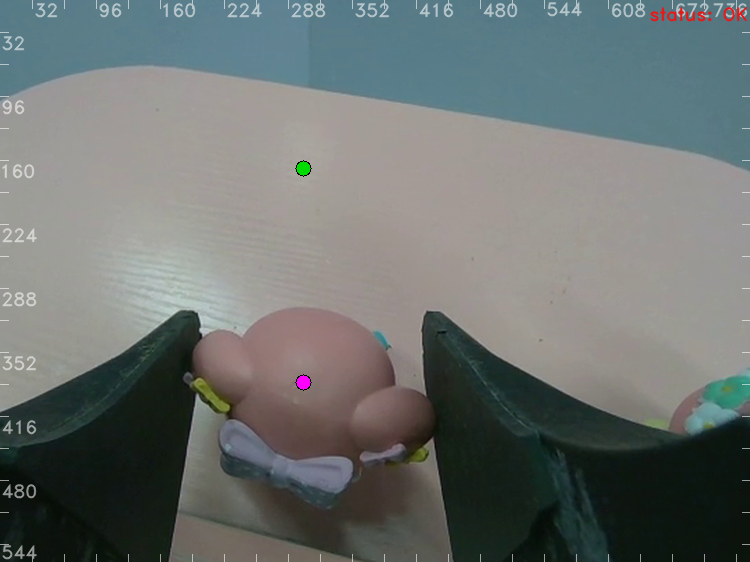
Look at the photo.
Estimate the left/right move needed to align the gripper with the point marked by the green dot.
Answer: left 0.6 cm
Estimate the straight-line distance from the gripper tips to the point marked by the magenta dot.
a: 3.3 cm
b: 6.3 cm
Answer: a
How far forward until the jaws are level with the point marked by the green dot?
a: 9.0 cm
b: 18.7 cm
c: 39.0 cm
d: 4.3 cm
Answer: a
